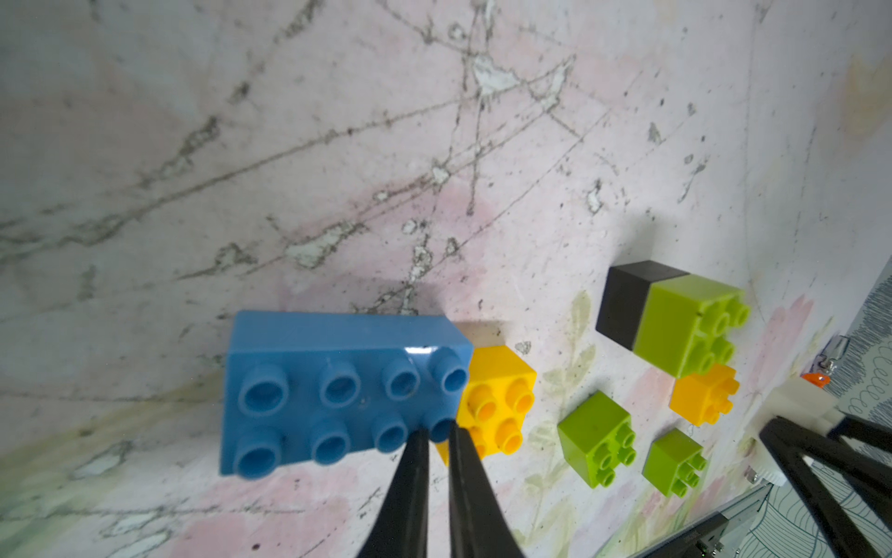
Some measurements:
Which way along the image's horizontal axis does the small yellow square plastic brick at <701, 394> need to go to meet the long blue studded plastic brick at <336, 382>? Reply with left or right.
Left

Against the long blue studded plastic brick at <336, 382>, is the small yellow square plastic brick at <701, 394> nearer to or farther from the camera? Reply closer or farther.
Farther

